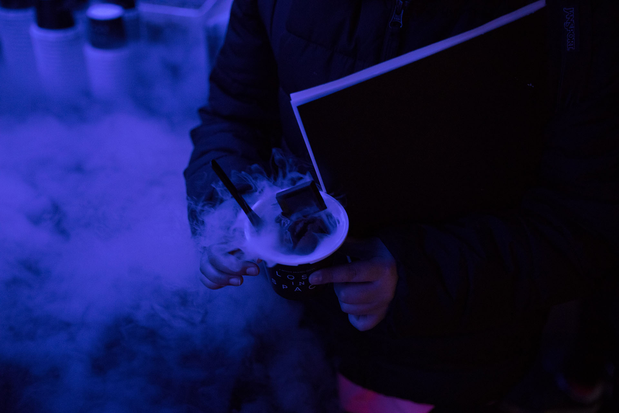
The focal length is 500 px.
Prompt: Report the depth value at the black straw at [237, 196]. Reply in plain English.
Response: Seen from the camera, the black straw at [237, 196] lies at a depth of 456 mm.

Prompt: Give the depth of the point at [495, 106] relative to the camera. Reply in plain English.
Response: From the lens, the point at [495, 106] is about 536 mm away.

Prompt: Measure the straight-line distance from the stack of white plastic cup at [108, 53] to the black cup at [296, 266]. Reply in plain English.
Response: The segment joining the stack of white plastic cup at [108, 53] and the black cup at [296, 266] has a length of 708 mm.

Prompt: Depth of the point at [607, 107] from the viewer? Reply in plain English.
Response: From the viewpoint of this photo, the point at [607, 107] is 534 mm away.

Prompt: Need the closer of the stack of white plastic cup at [108, 53] and the black cup at [296, 266] to the camera. Reply in plain English.
Response: Comparing the stack of white plastic cup at [108, 53] and the black cup at [296, 266], the smaller distance from the camera belongs to the black cup.

Prompt: Now find how far the cup rim at [314, 254] is from the black straw at [237, 196]. Reply in plain English.
Response: The segment joining the black straw at [237, 196] and the cup rim at [314, 254] has a length of 88 mm.

